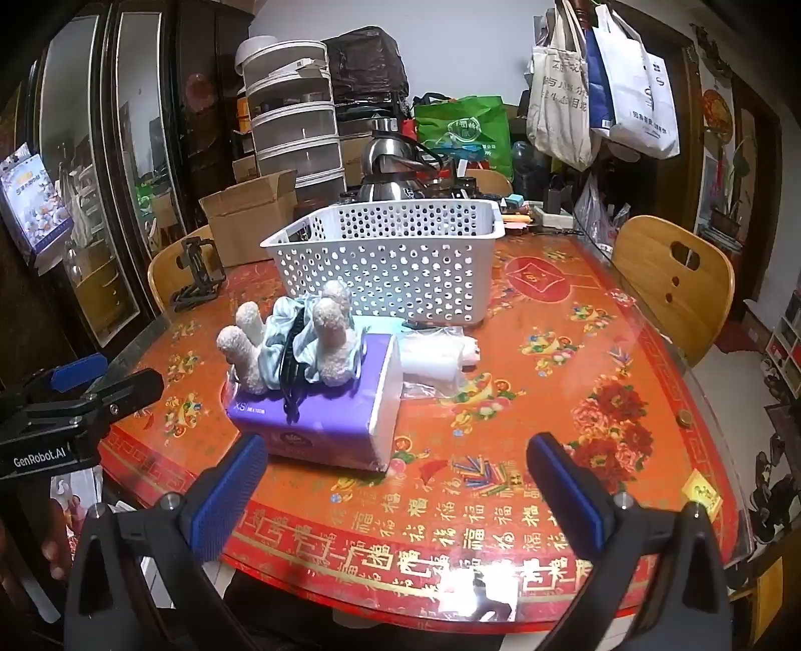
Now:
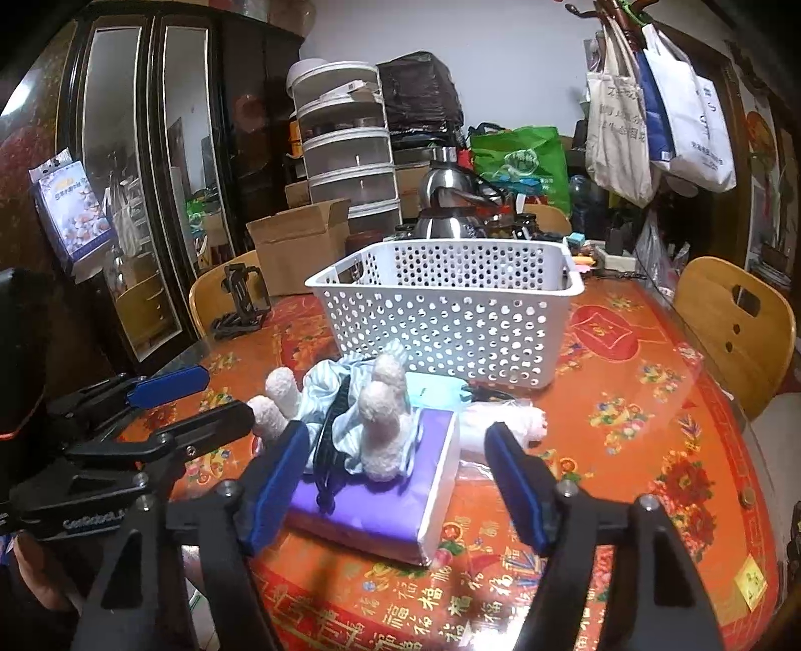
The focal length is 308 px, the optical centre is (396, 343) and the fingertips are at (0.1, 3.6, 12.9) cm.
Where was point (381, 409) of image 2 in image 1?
[330, 316]
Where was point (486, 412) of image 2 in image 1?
[424, 338]
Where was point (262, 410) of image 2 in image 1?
[232, 336]
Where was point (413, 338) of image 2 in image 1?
[357, 285]
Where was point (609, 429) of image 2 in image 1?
[540, 356]
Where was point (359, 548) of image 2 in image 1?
[323, 461]
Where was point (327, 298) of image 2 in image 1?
[280, 257]
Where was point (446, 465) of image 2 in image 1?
[388, 374]
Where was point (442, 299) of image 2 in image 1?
[381, 247]
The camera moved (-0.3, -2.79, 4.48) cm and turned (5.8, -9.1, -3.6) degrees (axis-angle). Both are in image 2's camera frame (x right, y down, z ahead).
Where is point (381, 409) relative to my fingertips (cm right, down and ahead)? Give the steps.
Same point in image 1: (330, 316)
Lens distortion: small
Corrected for the turn = (330, 316) rotated by (-5.8, 9.1, 3.6) degrees = (381, 345)
Parallax in y = 345 - 409 = -64 px
Pixels from centre = 345 - 343 = 2 px
Depth = (focal length * move down - pixels from centre * move ahead) / parallax = (308 * (-2.79) - 2 * 4.48) / (-64) = (-859.32 - 8.96) / (-64) = -868.28 / (-64) = 13.6 cm
Right of the camera = (x - centre x) * depth / focal length = (381 - 396) * 13.6 / 308 = -0.7 cm
Down from the camera = (y - centre y) * depth / focal length = (409 - 343) * 13.6 / 308 = 2.9 cm
From the fingertips = (right, down, depth) - fingertips = (-0.7, 2.9, 13.6) - (0.1, 3.6, 12.9) = (-0.8, -0.7, 0.7) cm
Between the fingers? maybe
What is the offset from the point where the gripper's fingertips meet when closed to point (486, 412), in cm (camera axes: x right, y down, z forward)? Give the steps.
Same point in image 1: (424, 338)
Lens distortion: too large to triangulate
Depth by eye: about 25.5 cm
Right of the camera: about 7.8 cm
Down from the camera: about 6.0 cm
From the fingertips = (right, down, depth) - fingertips = (7.8, 6.0, 25.5) - (0.1, 3.6, 12.9) = (7.7, 2.4, 12.6) cm
Between the fingers? no
